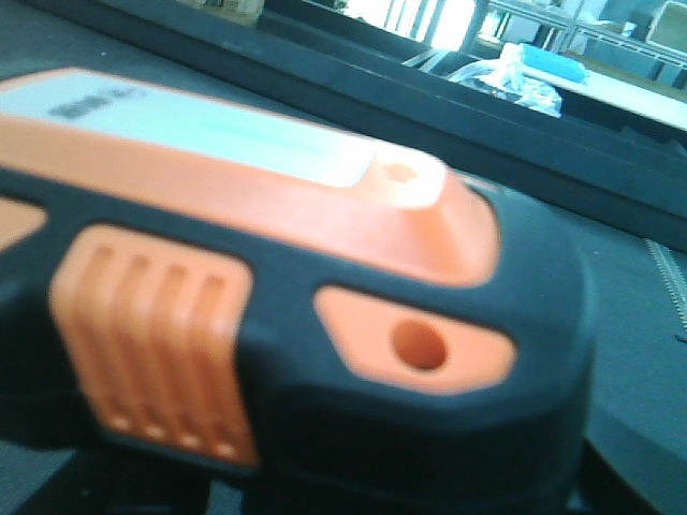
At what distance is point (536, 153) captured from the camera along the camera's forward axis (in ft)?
2.182

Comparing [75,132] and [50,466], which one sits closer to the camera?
[75,132]

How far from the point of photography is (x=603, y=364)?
423 millimetres

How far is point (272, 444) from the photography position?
6.1cm

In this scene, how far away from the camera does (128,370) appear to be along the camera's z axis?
6.1 centimetres

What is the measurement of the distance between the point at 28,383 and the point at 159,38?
0.769 m

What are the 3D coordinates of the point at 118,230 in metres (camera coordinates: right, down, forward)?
(-0.026, -0.001, 0.061)

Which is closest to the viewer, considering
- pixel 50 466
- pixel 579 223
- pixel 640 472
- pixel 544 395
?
pixel 544 395

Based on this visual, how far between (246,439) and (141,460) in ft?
0.057

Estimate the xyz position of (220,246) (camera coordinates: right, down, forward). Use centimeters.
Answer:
(-1.4, 0.1, 6.2)

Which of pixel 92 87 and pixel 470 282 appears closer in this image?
pixel 470 282

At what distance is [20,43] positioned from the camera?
651mm

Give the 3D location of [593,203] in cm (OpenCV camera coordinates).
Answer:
(30.8, -4.7, 67.0)

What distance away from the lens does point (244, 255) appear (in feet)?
0.200

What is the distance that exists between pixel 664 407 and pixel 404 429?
1.396ft

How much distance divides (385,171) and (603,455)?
0.053 m

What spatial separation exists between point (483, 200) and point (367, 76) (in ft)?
2.100

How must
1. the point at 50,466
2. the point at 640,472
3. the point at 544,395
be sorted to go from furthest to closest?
the point at 50,466 > the point at 640,472 > the point at 544,395

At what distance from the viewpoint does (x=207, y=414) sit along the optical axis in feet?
0.203

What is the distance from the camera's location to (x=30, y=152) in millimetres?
69

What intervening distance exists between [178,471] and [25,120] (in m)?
0.052

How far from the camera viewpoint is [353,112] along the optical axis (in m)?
0.707
